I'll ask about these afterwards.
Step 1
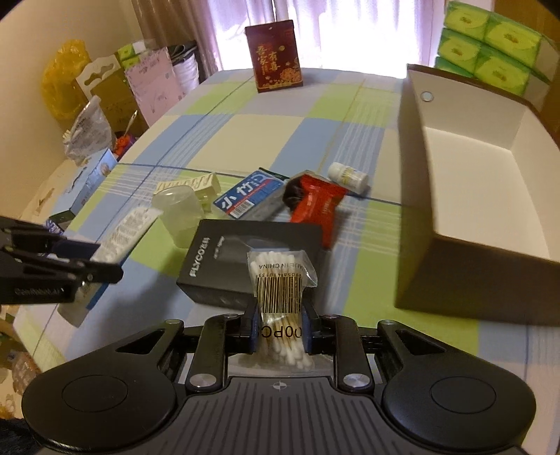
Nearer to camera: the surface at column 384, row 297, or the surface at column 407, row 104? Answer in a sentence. In the depth comparison of the surface at column 384, row 297 and the surface at column 407, row 104, the closer one is the surface at column 384, row 297.
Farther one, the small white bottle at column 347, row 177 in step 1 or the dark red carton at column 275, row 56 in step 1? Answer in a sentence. When the small white bottle at column 347, row 177 in step 1 and the dark red carton at column 275, row 56 in step 1 are compared by camera distance, the farther is the dark red carton.
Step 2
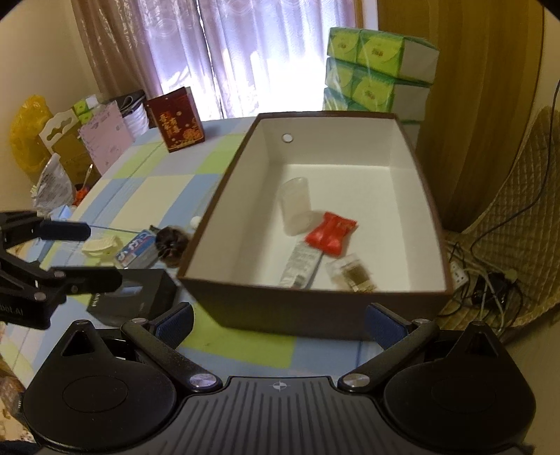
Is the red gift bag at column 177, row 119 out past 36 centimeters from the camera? Yes.
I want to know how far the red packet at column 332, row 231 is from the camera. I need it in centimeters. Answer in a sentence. The estimated depth of the red packet at column 332, row 231 from the camera is 35.9 centimeters.
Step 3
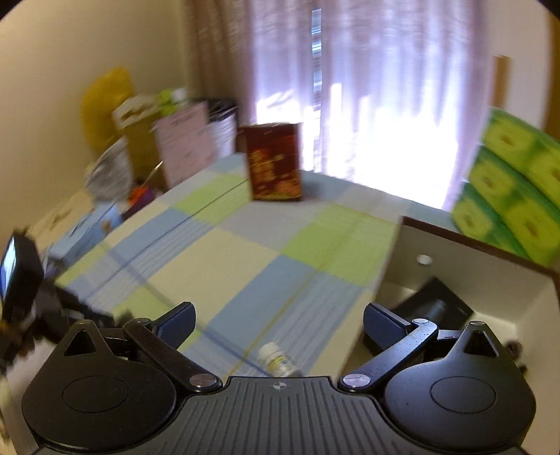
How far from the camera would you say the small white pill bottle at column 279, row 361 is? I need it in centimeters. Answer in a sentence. In camera coordinates, the small white pill bottle at column 279, row 361 has a depth of 26.0 centimeters.
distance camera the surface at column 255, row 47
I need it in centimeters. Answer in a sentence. The depth of the surface at column 255, row 47 is 120.8 centimeters.
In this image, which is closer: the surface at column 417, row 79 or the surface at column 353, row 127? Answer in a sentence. In this photo, of the surface at column 417, row 79 and the surface at column 353, row 127, the one closer to the camera is the surface at column 417, row 79.
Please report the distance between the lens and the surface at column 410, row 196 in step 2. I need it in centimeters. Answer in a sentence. The z-distance from the camera to the surface at column 410, row 196 in step 2 is 32.5 centimeters.
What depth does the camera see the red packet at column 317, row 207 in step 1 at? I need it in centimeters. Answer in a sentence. The depth at the red packet at column 317, row 207 in step 1 is 26.5 centimeters.
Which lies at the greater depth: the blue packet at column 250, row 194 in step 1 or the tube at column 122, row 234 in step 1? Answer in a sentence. Of the blue packet at column 250, row 194 in step 1 and the tube at column 122, row 234 in step 1, the one with the larger depth is the blue packet.
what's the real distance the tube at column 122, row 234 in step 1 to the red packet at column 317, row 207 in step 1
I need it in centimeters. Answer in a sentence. A straight line from the tube at column 122, row 234 in step 1 to the red packet at column 317, row 207 in step 1 would be 20.1 centimeters long.
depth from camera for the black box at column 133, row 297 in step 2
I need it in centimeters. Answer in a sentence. The depth at the black box at column 133, row 297 in step 2 is 30.4 centimeters.
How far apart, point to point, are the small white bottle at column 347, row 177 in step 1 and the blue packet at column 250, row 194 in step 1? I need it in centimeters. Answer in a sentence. The estimated distance from the blue packet at column 250, row 194 in step 1 to the small white bottle at column 347, row 177 in step 1 is 11.9 centimeters.
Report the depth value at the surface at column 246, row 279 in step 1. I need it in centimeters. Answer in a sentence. Relative to the camera, the surface at column 246, row 279 in step 1 sits at a depth of 21.9 centimeters.
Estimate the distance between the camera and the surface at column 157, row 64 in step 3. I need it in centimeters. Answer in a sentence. The surface at column 157, row 64 in step 3 sits 140.1 centimeters from the camera.
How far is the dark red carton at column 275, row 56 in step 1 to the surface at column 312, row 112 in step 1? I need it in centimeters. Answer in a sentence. The dark red carton at column 275, row 56 in step 1 and the surface at column 312, row 112 in step 1 are 15.6 centimeters apart.
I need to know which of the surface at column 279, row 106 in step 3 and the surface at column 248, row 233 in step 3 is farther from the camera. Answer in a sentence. Of the surface at column 279, row 106 in step 3 and the surface at column 248, row 233 in step 3, the more distant from the viewpoint is the surface at column 279, row 106 in step 3.
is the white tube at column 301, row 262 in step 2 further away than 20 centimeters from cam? Yes.
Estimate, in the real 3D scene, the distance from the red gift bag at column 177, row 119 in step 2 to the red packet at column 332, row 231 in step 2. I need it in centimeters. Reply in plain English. Straight-line distance, the red gift bag at column 177, row 119 in step 2 to the red packet at column 332, row 231 in step 2: 48.1 centimeters.
